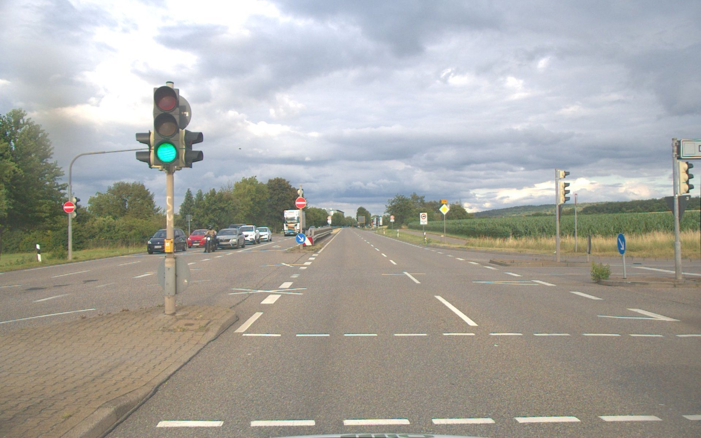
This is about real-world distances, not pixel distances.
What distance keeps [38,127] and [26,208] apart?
19.0 feet

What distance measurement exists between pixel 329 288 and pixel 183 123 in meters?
6.48

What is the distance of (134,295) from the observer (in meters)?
13.4

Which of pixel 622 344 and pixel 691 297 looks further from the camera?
pixel 691 297

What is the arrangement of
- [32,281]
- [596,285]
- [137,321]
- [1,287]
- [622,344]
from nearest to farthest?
[622,344]
[137,321]
[596,285]
[1,287]
[32,281]

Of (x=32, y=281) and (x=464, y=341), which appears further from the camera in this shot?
(x=32, y=281)

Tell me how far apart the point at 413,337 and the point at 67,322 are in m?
5.07

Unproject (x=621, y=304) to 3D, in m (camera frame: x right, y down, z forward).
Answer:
(5.43, 1.73, 12.08)

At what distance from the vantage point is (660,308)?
37.7ft

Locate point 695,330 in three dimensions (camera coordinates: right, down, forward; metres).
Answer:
(5.20, 1.68, 9.04)

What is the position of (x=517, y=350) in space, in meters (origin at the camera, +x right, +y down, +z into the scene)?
(1.98, 1.59, 7.24)

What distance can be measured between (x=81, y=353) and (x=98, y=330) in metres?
1.20

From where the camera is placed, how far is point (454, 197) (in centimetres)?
4454

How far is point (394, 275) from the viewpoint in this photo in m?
18.6

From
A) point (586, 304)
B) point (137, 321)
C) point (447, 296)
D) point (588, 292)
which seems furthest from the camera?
point (588, 292)

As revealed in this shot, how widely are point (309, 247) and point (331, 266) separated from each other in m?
12.7

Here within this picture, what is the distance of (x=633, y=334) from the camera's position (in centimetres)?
859

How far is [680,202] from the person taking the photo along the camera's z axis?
54.0ft

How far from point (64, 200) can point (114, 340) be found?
33.5 metres

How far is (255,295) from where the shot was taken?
1301 centimetres

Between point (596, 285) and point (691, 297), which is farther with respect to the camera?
point (596, 285)

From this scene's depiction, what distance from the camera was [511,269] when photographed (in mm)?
21649

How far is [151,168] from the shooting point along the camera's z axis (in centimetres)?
911
